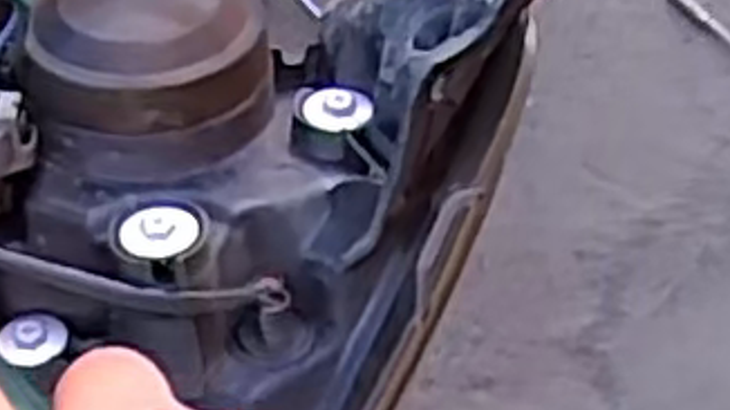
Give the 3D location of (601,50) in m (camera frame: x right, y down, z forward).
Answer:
(0.235, -0.154, 1.322)

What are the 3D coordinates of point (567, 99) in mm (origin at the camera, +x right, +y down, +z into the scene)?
(199, -103, 1303)

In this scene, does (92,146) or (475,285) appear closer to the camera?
(92,146)

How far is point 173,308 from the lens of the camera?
15.47 inches

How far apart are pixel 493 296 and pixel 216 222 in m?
0.860

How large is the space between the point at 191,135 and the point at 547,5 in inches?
36.66

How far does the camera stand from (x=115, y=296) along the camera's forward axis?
0.391 meters

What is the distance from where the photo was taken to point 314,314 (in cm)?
42.2

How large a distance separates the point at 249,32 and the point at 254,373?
0.352 feet

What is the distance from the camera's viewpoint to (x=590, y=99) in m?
1.313

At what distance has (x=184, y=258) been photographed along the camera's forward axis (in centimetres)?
38.9

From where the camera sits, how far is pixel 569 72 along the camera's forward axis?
51.54 inches

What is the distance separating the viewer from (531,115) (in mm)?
1283

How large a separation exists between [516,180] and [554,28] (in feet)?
0.575

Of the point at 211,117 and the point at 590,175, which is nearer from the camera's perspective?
the point at 211,117

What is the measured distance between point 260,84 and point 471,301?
2.716 ft

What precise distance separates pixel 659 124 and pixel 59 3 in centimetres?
98.4

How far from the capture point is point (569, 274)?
124.7cm

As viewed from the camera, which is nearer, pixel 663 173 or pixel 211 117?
pixel 211 117

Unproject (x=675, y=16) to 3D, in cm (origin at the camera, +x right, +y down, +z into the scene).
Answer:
(31.4, -19.1, 134.5)

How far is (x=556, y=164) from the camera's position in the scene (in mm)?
1263
